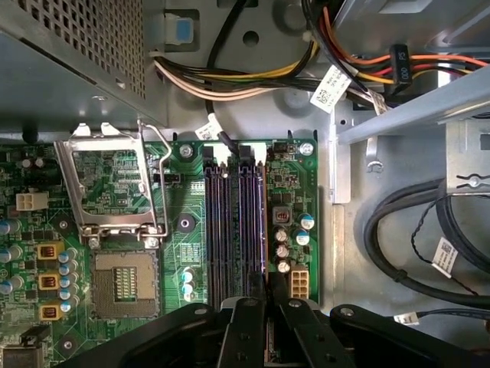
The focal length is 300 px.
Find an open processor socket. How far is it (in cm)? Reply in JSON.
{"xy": [126, 287], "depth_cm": 18.3}
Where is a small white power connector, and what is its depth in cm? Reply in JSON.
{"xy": [298, 284], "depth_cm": 17.2}
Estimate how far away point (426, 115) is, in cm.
9.4
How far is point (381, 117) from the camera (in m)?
0.123
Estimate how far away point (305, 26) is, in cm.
18.9
